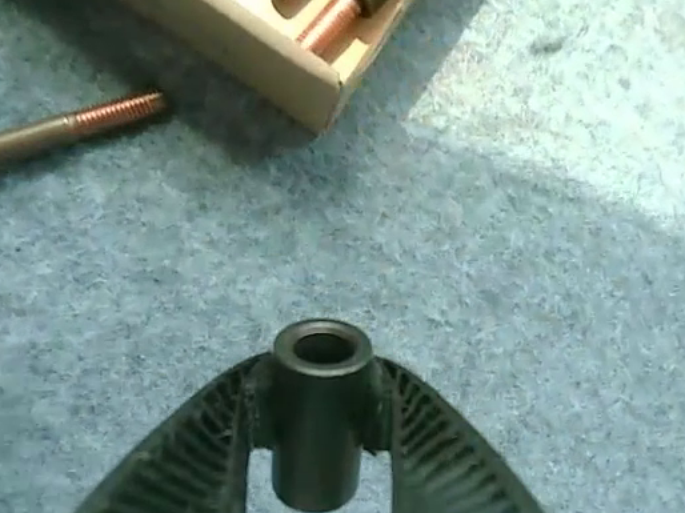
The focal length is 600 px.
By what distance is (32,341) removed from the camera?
19.3cm

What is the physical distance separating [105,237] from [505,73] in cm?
14.8

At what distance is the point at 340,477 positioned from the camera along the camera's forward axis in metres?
0.115

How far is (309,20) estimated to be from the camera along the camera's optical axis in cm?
20.4

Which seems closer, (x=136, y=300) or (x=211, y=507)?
(x=211, y=507)

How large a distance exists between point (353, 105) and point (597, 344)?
12.2 cm

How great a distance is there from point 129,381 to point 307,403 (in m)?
0.110

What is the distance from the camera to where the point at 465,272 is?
0.211 metres

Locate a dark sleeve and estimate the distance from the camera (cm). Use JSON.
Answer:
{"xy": [316, 420], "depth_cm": 10.8}

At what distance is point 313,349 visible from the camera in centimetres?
11.9

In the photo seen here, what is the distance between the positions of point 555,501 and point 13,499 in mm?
181

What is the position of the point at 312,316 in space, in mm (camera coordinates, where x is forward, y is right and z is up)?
(204, -10, -20)

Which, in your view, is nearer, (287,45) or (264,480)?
(287,45)

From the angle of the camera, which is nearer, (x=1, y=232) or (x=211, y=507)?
(x=211, y=507)

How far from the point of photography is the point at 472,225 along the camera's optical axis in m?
0.212

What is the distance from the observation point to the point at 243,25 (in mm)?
154

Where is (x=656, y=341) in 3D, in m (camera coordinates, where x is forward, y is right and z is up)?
(0.220, 0.116, -0.031)

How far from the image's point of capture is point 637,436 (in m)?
0.218
